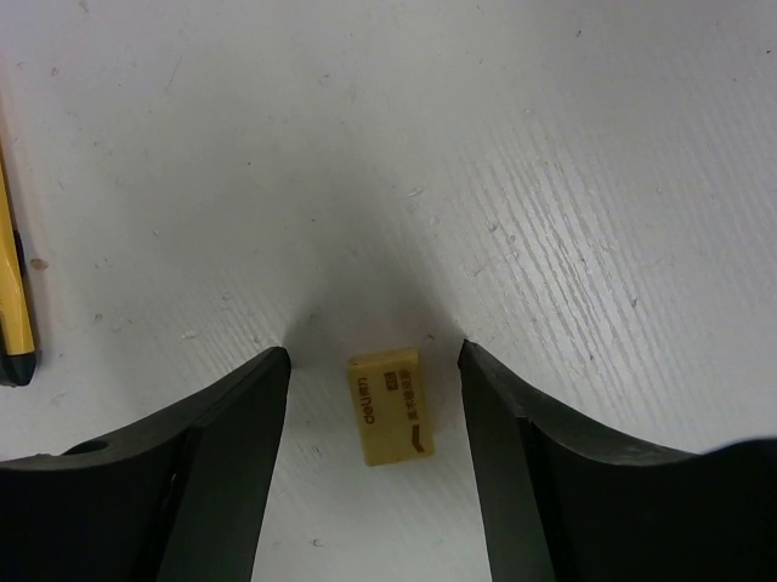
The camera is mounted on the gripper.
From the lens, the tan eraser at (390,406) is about 5.6 in away.
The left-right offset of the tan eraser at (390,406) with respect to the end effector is 0.2 in right.
